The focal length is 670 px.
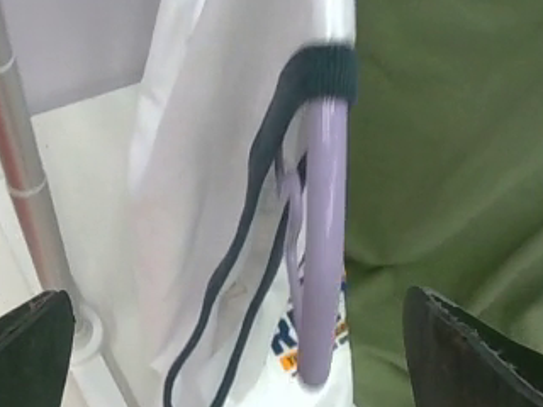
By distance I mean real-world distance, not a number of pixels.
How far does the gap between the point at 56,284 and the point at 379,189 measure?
256mm

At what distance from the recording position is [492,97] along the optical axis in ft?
1.41

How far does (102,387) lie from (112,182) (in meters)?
0.23

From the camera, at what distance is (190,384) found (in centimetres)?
38.3

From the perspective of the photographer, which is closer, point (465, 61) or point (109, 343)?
point (465, 61)

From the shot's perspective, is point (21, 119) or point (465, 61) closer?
point (21, 119)

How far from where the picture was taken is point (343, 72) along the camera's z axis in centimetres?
19.8

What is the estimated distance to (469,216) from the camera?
0.48m

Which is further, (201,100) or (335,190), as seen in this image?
(201,100)

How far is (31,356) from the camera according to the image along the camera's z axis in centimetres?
11.7

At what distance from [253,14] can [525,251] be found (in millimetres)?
314

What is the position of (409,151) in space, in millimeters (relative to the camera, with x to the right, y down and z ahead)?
(102, -38, 500)

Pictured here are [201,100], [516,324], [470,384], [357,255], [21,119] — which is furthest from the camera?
[357,255]

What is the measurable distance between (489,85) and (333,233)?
0.27m

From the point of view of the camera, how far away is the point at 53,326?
13.0 cm

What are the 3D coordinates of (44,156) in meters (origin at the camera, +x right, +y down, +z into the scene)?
(-0.242, -0.050, 0.696)

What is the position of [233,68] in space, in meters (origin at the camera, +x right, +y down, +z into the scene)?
(-0.015, -0.053, 0.263)

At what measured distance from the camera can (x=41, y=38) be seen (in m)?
0.66

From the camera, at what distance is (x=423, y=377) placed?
136 mm

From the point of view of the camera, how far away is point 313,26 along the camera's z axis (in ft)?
0.66

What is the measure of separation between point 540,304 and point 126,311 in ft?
1.16

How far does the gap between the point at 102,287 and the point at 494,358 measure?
55.5 centimetres

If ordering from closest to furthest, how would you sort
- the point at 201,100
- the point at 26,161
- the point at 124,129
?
the point at 201,100 < the point at 26,161 < the point at 124,129
